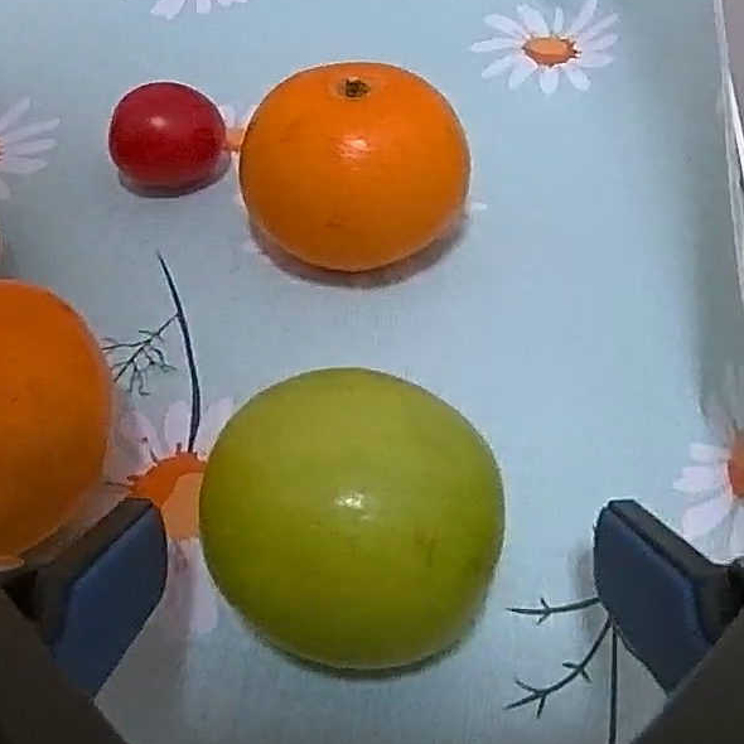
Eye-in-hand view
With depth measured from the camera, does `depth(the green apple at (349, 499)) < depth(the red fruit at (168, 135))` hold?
Yes
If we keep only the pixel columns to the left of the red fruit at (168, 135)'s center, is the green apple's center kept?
No
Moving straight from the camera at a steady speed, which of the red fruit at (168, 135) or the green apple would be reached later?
The red fruit
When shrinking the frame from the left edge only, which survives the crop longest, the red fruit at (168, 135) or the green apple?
The green apple
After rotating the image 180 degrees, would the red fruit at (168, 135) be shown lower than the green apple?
Yes
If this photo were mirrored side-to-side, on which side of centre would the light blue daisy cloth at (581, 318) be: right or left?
Left
